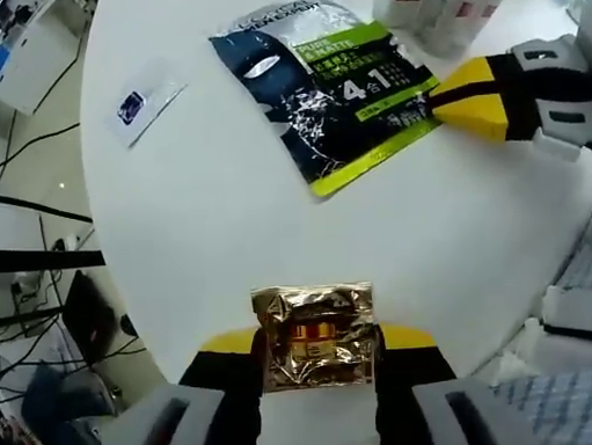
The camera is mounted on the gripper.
the small sachet at (314, 337) depth: 106 mm.
distance camera to the flat green-and-black printed pouch at (324, 89): 127 mm.
the point at (315, 175) depth (from camera): 124 mm.
depth of the round white table at (209, 202): 127 mm.
the point at (217, 192) z-depth: 127 mm.
the point at (386, 56) distance to camera: 128 mm.
the small sachet at (314, 337) / the round white table at (209, 202) distance: 88 mm.
